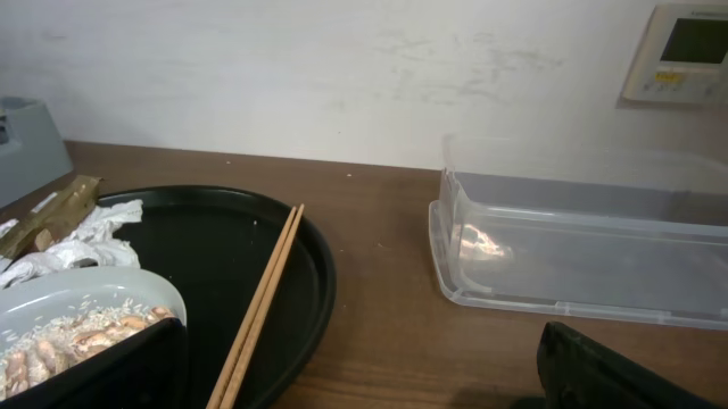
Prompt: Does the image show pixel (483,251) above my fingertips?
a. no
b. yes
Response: b. yes

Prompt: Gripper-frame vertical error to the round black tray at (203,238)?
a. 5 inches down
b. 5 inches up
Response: a. 5 inches down

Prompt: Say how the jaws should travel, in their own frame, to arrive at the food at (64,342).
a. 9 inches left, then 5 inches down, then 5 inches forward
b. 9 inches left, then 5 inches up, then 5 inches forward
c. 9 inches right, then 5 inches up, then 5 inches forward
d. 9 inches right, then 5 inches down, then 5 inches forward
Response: a. 9 inches left, then 5 inches down, then 5 inches forward

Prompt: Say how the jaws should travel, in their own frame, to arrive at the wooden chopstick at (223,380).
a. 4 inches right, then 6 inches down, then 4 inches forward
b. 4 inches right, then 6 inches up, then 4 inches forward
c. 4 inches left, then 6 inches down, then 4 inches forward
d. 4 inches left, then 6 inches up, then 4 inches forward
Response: c. 4 inches left, then 6 inches down, then 4 inches forward

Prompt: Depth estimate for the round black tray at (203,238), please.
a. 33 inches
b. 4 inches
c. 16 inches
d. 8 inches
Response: c. 16 inches

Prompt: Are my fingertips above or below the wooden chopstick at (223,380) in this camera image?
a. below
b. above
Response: b. above

